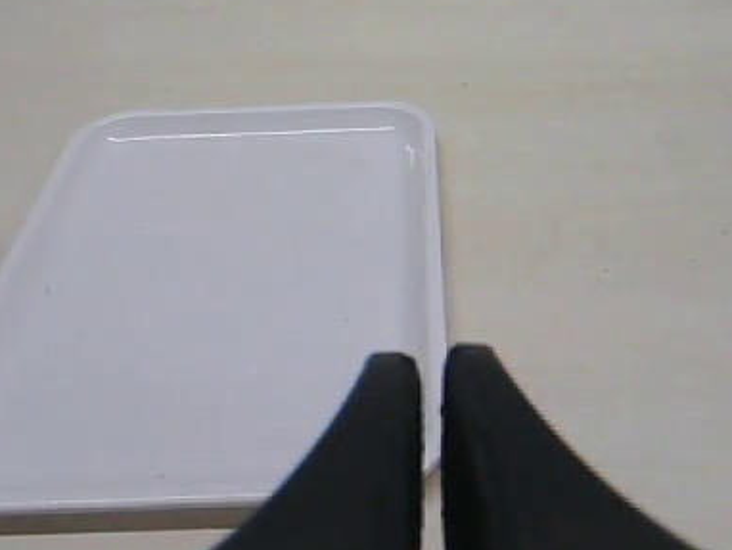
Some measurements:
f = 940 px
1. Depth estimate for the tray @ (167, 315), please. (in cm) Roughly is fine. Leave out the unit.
42
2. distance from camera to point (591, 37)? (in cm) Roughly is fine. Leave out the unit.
62
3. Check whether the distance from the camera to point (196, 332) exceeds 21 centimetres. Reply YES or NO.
YES
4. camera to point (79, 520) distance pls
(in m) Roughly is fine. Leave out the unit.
0.34
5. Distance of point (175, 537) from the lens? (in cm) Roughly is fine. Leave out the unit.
33
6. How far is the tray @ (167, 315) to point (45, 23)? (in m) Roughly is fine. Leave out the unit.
0.35
